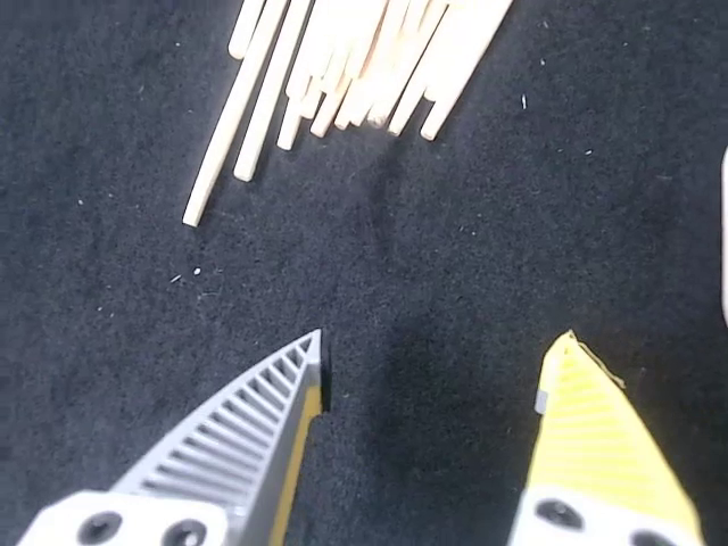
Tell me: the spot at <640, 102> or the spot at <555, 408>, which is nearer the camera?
the spot at <555, 408>
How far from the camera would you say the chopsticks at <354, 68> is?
approximately 156 millimetres
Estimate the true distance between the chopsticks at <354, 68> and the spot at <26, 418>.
approximately 146 millimetres
